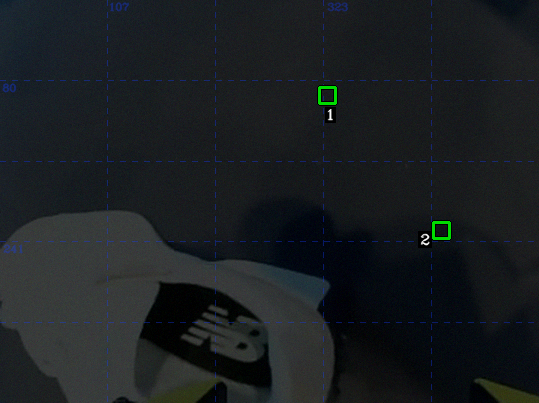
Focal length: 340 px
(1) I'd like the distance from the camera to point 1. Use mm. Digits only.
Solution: 254
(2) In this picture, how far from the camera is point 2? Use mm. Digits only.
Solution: 224
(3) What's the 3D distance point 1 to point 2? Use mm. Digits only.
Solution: 135
